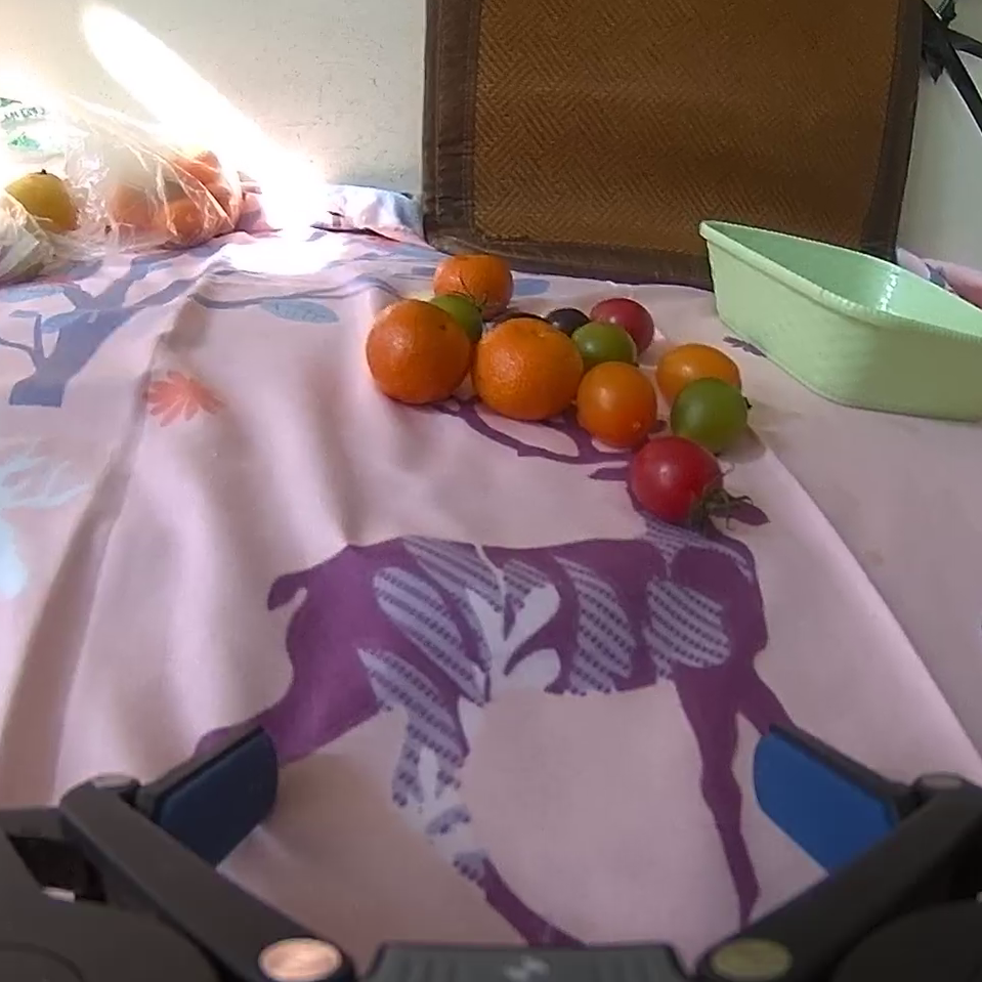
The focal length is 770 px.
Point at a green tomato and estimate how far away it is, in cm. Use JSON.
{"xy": [709, 413], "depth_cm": 26.9}
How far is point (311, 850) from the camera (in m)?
0.138
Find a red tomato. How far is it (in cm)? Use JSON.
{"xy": [617, 311], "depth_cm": 32.9}
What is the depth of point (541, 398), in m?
0.265
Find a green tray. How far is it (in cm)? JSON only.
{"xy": [845, 321], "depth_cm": 31.1}
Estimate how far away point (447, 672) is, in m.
0.175
